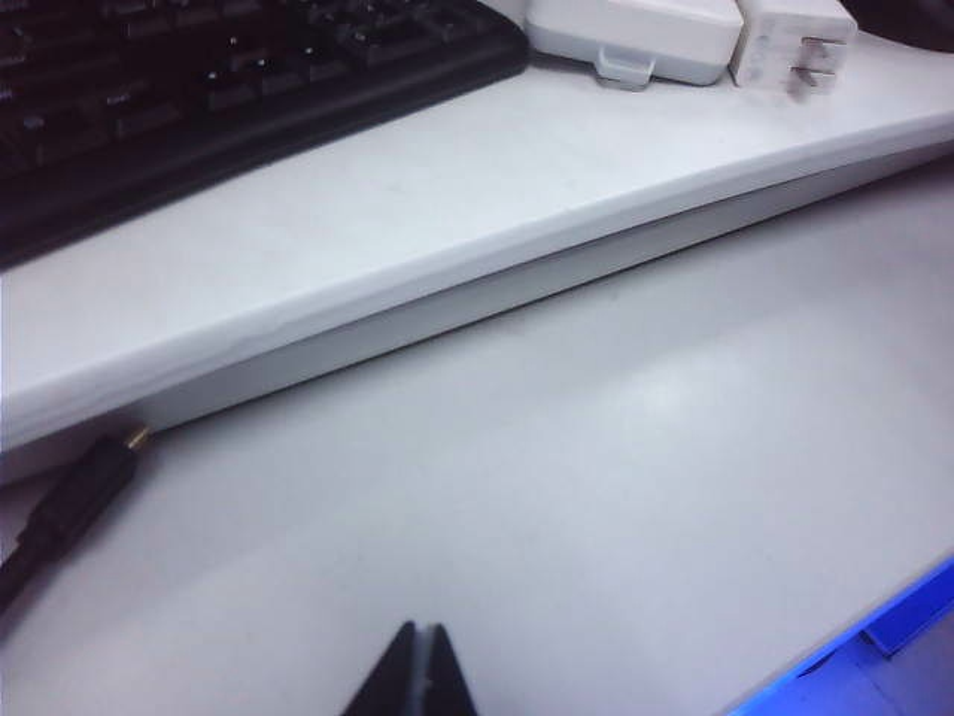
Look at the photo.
1. hmm, the keyboard located at (137, 103)... left of my hand or right?
left
2. Could you work out how far sideways the hand must move to line up with the charger located at (793, 44)? Roughly is fine.
5 inches right
3. In the gripper's frame of reference, is the charger located at (793, 44) up or down from the jaws' axis, and how much? Roughly is fine.
2 inches up
4. Compute the up-down displacement of the keyboard located at (137, 103) from the gripper's pointing axis in the end effector's frame. Roughly is fine.
2 inches up
